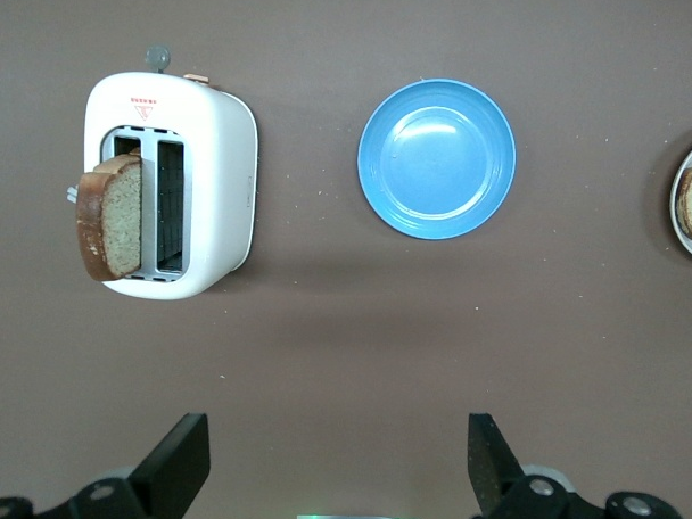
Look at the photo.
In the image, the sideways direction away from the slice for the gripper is right.
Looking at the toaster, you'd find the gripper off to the right in this shot.
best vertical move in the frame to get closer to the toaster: up
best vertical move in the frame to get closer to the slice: up
